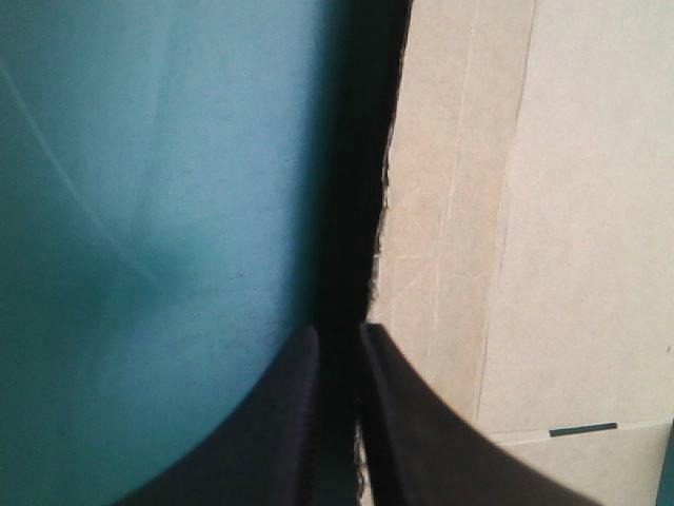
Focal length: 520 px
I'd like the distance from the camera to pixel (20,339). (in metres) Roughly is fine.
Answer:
~0.17 metres
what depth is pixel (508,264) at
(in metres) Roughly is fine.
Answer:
~0.26 metres
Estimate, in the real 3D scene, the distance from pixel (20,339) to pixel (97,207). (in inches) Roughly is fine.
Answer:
~2 inches
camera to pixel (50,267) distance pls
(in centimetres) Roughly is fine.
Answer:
~17 centimetres
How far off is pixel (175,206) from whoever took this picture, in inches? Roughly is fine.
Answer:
~7 inches
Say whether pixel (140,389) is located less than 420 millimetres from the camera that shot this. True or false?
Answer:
True
